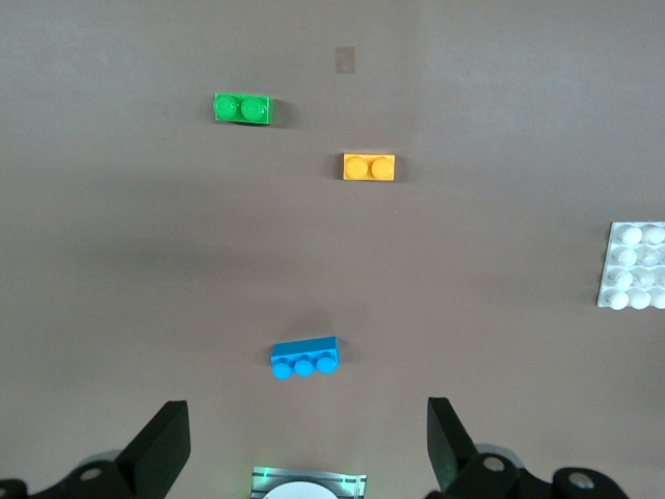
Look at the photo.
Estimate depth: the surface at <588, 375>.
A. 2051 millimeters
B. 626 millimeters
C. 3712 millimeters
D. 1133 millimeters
B
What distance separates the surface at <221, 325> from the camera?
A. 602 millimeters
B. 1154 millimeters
A
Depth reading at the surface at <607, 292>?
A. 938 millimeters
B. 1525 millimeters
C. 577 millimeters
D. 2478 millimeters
C
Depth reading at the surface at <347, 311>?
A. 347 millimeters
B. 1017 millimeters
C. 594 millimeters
C
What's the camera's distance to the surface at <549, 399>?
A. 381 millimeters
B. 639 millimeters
B
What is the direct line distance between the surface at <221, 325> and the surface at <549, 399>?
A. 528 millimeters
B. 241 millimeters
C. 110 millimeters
A
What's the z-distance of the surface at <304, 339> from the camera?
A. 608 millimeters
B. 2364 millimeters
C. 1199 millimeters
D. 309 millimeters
A
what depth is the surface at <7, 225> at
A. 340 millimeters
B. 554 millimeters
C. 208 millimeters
B
